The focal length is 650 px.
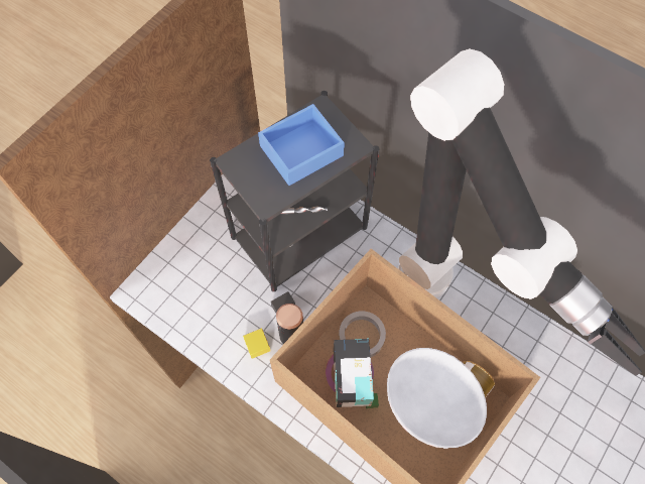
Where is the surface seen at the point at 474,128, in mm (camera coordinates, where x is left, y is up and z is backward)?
(-217, 162, -932)

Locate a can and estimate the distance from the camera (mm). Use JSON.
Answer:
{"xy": [288, 321], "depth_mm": 1277}

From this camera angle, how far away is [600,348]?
100.7 cm

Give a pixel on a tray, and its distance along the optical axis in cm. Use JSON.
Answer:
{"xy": [301, 144], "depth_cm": 121.9}

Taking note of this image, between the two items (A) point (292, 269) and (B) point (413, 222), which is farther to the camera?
(B) point (413, 222)

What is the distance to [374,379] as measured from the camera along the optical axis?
1.360 meters

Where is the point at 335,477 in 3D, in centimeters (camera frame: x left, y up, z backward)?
(-4.0, -75.2, -208.4)

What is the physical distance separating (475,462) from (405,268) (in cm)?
42.3

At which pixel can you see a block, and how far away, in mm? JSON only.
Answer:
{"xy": [256, 343], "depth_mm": 1363}

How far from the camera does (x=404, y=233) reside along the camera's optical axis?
4.954 feet

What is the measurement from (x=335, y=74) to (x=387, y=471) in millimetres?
852

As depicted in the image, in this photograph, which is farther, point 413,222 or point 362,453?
point 413,222

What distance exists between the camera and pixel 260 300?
1437 mm

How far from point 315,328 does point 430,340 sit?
0.861 feet

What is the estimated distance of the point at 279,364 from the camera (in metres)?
1.203

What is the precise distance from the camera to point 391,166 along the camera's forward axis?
163.1 cm

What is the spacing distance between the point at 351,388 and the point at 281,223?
358mm

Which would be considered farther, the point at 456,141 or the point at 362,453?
the point at 362,453

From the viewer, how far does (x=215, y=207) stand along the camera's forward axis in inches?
60.49

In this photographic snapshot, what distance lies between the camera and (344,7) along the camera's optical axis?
1281 millimetres
